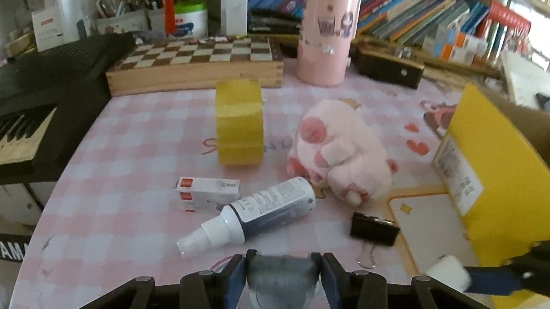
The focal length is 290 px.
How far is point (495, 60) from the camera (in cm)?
58.6
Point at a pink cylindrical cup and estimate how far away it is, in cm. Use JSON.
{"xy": [330, 20], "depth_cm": 36.7}
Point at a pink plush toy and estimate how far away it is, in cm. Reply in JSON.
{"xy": [336, 151], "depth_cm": 23.6}
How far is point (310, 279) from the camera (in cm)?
13.8
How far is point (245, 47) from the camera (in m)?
0.435
